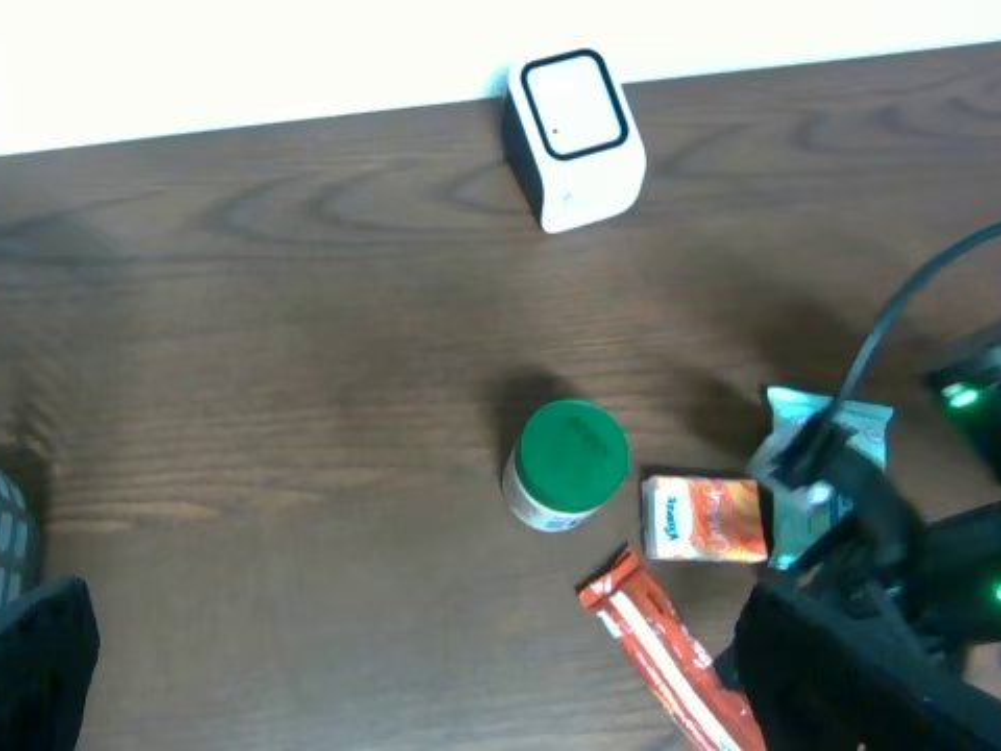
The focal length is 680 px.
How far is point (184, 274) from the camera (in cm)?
55.4
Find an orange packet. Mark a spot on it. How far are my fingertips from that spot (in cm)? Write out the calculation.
Where the fingertips would meet: at (405, 616), depth: about 9.5 cm
Orange packet: at (701, 510), depth: about 44.6 cm
Forward = object depth - fingertip depth = 44.6 - 9.5 = 35.1 cm
Right of the fingertips: about 19.2 cm
Down from the fingertips: about 5.5 cm
Total distance = sqrt(forward^2 + right^2 + down^2) = sqrt(35.1^2 + 19.2^2 + 5.5^2) = 40.4 cm
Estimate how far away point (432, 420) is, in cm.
50.4
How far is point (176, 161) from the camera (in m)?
0.602
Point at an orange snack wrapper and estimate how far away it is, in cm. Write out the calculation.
Pixel: (622, 595)
Edges: (650, 683), (699, 644)
Apparent size = sqrt((699 - 650)^2 + (683 - 644)^2) = 63 px
True size: about 4.1 cm
Depth = focal length * true size / apparent size = 680 * 4.1 / 63 = 44.3 cm
